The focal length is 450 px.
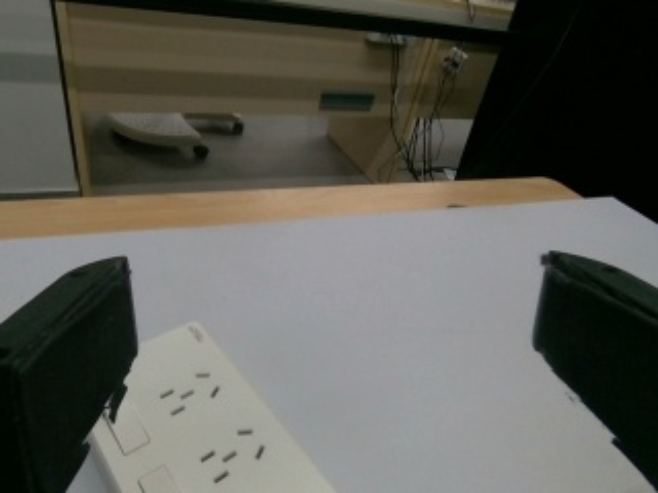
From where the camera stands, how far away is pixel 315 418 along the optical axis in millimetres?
282

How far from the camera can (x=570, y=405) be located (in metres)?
0.338

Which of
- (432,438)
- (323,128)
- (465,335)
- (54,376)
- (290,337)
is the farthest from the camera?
(323,128)

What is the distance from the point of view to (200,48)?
4.240 feet

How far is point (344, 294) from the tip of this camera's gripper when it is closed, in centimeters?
27.2

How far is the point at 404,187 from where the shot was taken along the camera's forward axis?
619 millimetres

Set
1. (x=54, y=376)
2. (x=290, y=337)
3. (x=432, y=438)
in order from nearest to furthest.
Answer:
(x=54, y=376) → (x=432, y=438) → (x=290, y=337)

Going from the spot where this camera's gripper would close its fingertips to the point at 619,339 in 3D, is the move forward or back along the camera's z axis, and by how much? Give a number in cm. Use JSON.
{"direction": "back", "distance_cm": 3.7}

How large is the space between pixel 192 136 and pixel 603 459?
1.749 metres

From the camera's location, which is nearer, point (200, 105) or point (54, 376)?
point (54, 376)

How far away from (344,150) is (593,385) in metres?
2.167

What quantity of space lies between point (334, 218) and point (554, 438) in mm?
272

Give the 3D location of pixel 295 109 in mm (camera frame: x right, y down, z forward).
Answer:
(-122, -477, 1554)

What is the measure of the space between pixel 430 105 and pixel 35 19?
131.8cm

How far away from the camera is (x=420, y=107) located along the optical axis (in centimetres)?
173.2

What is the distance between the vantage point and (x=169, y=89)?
1339 mm

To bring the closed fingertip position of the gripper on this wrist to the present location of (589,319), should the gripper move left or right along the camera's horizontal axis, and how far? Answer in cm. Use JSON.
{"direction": "right", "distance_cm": 4.7}

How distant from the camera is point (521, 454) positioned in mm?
294

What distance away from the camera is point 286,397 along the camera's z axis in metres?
0.289

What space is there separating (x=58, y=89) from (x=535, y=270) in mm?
1256

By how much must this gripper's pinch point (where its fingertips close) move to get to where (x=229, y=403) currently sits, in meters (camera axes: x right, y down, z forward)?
(-0.056, 0.082, 0.134)

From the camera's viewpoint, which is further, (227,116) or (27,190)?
(227,116)

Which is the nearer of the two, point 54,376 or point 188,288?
point 54,376

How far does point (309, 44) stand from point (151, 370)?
136.0 cm

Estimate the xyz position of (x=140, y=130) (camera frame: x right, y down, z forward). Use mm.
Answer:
(-749, -462, 1710)

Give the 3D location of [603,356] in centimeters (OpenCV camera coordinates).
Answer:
(4.6, 1.9, 8.0)

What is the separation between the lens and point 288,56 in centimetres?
141.3
